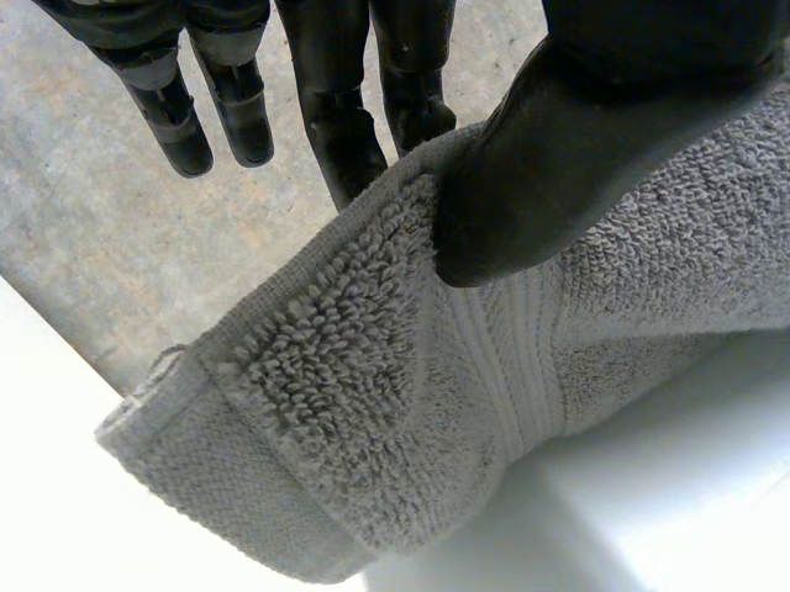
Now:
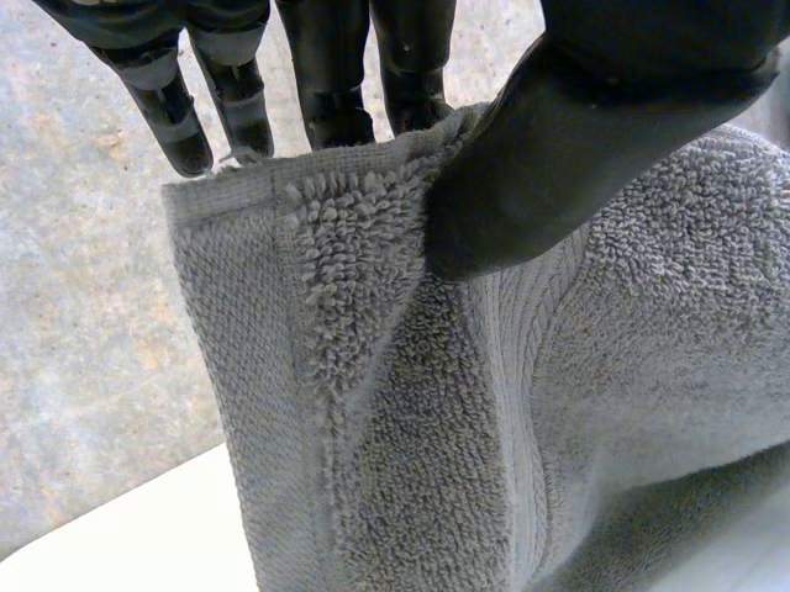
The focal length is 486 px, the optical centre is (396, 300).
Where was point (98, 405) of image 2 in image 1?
[220, 289]
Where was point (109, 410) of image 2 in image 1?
[230, 292]
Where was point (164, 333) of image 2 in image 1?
[260, 211]
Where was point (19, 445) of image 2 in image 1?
[166, 333]
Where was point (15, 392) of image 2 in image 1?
[149, 287]
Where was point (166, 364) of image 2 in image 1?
[269, 241]
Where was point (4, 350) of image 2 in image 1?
[128, 251]
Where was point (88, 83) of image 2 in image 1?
out of view
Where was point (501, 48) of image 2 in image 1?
out of view
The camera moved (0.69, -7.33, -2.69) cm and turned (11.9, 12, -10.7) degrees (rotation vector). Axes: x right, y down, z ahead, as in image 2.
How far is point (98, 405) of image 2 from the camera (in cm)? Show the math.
Match in image 1: (220, 289)
Lens distortion: small
With the camera's turn undone = (220, 289) rotated by (-11.9, -12, 10.7) degrees = (87, 348)
Disparity in y = 348 - 405 = -57 px
Pixels from centre = 348 - 300 = 48 px
Depth = (focal length × move down - pixels from centre × move ahead) / disparity = (486 × (-7.33) - 48 × (-2.69)) / (-57) = (-3562.38 - (-129.12)) / (-57) = -3433.26 / (-57) = 60.2 cm
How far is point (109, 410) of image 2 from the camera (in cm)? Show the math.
Match in image 1: (230, 292)
Lens distortion: small
With the camera's turn undone = (230, 292) rotated by (-11.9, -12, 10.7) degrees = (98, 353)
Disparity in y = 353 - 410 = -57 px
Pixels from centre = 353 - 300 = 53 px
Depth = (focal length × move down - pixels from centre × move ahead) / disparity = (486 × (-7.33) - 53 × (-2.69)) / (-57) = (-3562.38 - (-142.57)) / (-57) = -3419.81 / (-57) = 60.0 cm
